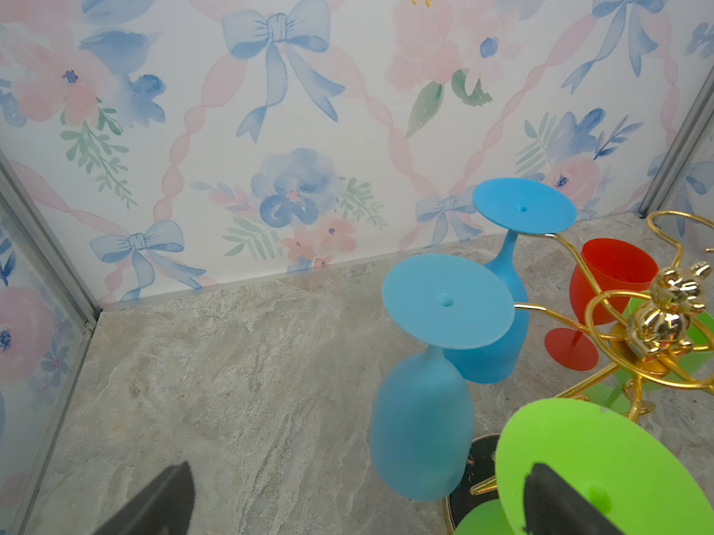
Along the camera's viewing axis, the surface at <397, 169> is 25.7 inches out.
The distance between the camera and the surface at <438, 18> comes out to 20.9 inches.
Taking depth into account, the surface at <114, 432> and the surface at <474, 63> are 28.1 inches apart.
